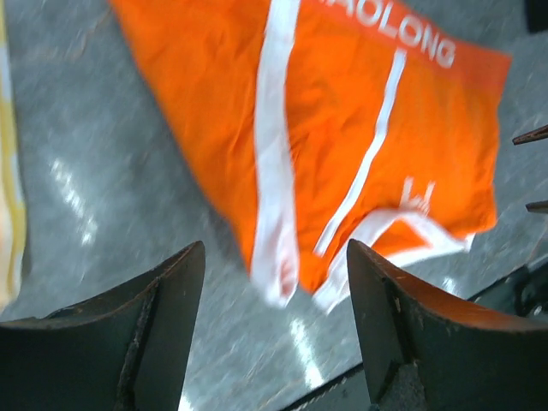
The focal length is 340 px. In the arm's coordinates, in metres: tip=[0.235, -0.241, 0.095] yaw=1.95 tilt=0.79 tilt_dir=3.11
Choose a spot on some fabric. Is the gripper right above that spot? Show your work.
Fabric: pixel (331, 122)
Where the gripper would land: (240, 223)
Gap right in the picture ≈ 0.071 m
Gap up in the picture ≈ 0.062 m
Picture right, in the arm's axes = (cos(yaw), sin(yaw)) = (cos(1.95), sin(1.95)) = (-0.370, 0.929)
Picture up, in the arm's axes = (-sin(yaw), cos(yaw)) = (-0.929, -0.370)
Move = gap right × picture right + gap up × picture up = 0.071 × (-0.370, 0.929) + 0.062 × (-0.929, -0.370) = (-0.084, 0.043) m
Goal = tip + move = (0.235, -0.241) + (-0.084, 0.043) = (0.151, -0.198) m
Length of the move = √((-0.084)² + 0.043²) = 0.094 m
Lined up (within 0.02 m)? 0.094 ≥ 0.02, so no
